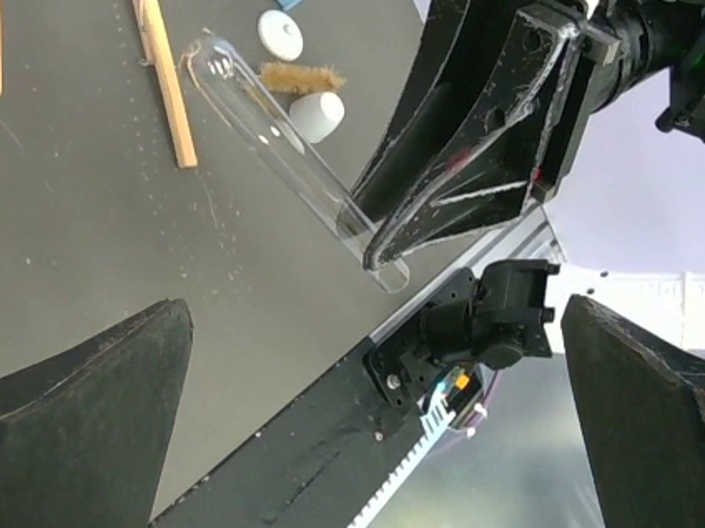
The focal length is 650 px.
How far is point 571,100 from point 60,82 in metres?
0.364

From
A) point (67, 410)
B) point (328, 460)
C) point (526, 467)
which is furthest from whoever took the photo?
point (526, 467)

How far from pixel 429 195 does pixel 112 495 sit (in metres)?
0.184

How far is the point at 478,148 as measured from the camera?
0.841 feet

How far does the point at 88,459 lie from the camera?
102 millimetres

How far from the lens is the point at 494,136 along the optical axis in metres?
0.255

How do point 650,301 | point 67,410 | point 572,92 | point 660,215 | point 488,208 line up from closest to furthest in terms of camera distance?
point 67,410, point 572,92, point 488,208, point 650,301, point 660,215

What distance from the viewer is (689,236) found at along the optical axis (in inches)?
31.28

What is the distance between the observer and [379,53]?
723 millimetres

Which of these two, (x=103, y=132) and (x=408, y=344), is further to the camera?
(x=408, y=344)

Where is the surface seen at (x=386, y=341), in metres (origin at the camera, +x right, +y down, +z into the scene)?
(0.033, 0.073, 0.621)

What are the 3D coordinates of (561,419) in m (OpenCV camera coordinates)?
(0.260, 0.193, 0.812)

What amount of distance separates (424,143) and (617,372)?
183 mm

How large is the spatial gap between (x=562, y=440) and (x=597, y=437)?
73.4 cm

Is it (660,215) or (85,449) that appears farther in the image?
(660,215)

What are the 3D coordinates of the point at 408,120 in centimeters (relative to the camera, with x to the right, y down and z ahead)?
(2.4, -6.2, 27.6)

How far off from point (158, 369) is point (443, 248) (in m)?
0.610

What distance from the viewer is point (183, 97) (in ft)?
1.741

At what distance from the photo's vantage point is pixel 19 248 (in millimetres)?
422

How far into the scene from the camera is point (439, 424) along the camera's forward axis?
0.658 m

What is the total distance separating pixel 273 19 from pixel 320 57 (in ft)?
0.214

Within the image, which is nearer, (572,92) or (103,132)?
(572,92)

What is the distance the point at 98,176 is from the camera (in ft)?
1.535
